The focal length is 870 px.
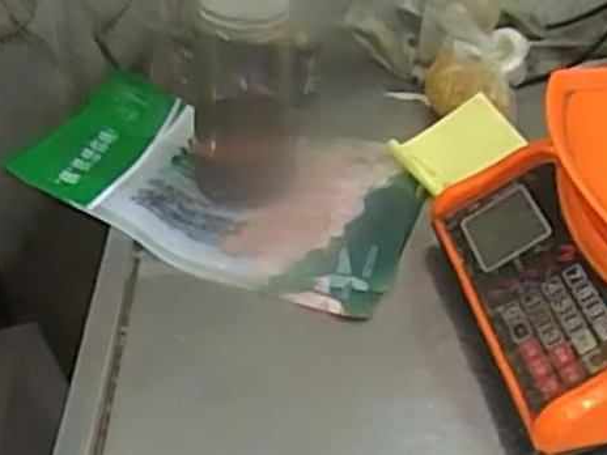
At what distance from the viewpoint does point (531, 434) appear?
0.505 m

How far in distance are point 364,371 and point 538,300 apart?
0.124 m

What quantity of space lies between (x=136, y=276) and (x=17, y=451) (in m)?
0.428

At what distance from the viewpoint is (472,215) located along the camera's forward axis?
638mm

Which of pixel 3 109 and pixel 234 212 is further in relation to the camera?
pixel 3 109

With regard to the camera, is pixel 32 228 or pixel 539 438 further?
pixel 32 228

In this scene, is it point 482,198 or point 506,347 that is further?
point 482,198

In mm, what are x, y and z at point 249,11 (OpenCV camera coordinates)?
(-40, -159, 637)

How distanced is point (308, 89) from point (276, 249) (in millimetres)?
225

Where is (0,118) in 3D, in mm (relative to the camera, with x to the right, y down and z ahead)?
(-351, -127, 1017)

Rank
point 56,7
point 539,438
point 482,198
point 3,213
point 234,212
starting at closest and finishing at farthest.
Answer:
1. point 539,438
2. point 482,198
3. point 234,212
4. point 56,7
5. point 3,213

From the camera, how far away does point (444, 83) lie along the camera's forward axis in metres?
0.810

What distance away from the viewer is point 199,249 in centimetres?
68.1

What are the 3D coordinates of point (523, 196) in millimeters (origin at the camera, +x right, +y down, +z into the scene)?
(160, -22, 624)

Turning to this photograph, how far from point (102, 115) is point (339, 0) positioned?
0.403 meters

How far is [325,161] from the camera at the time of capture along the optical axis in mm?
769

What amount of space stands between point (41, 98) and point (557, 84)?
616mm

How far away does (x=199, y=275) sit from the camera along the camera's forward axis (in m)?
0.663

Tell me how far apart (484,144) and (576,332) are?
0.828 ft

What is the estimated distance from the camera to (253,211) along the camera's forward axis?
715 millimetres

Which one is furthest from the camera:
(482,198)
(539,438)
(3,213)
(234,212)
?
(3,213)

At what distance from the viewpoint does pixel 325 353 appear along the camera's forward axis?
0.592 meters

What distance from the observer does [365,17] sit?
36.15 inches
